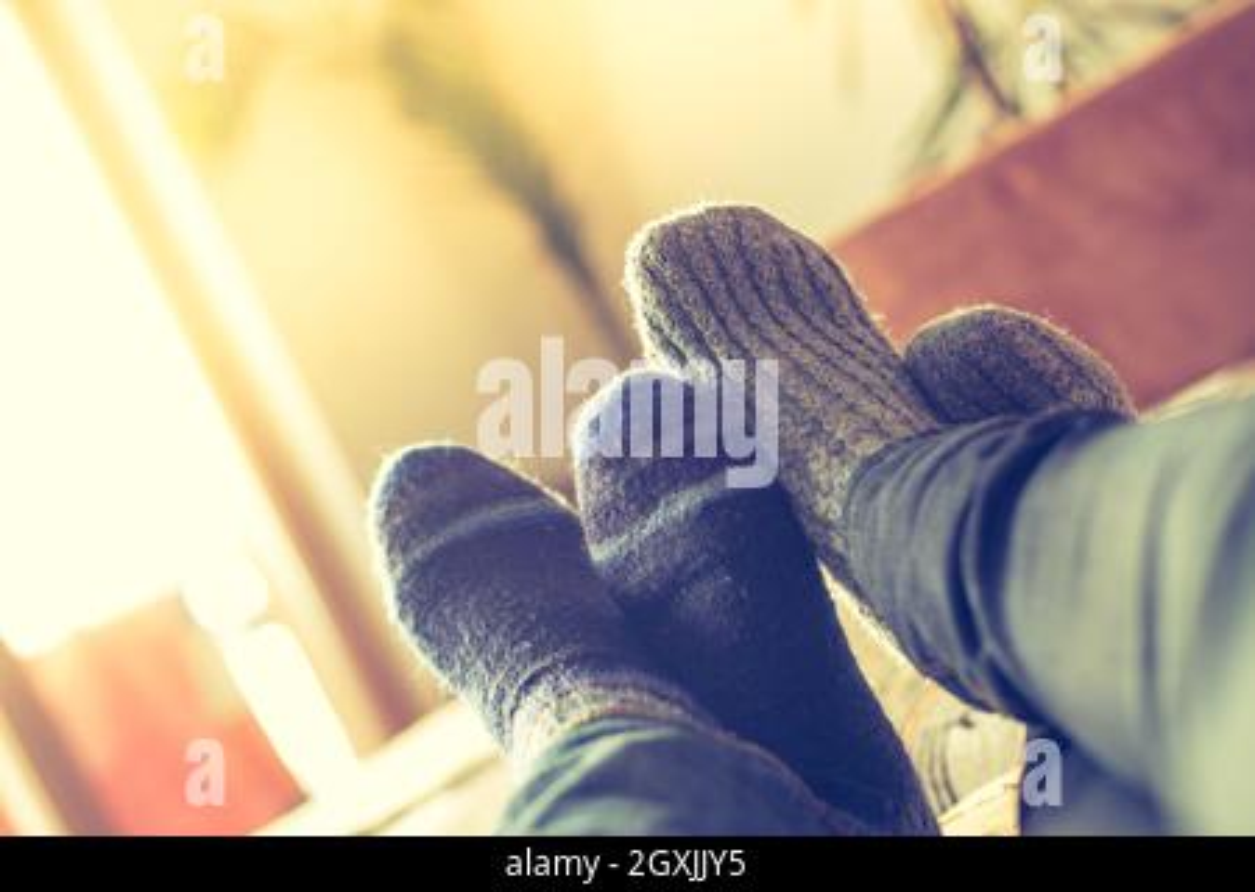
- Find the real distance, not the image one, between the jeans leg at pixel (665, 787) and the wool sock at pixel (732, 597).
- 10.5 in
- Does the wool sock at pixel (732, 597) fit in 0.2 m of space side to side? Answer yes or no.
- yes
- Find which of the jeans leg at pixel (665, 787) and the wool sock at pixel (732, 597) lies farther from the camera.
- the wool sock
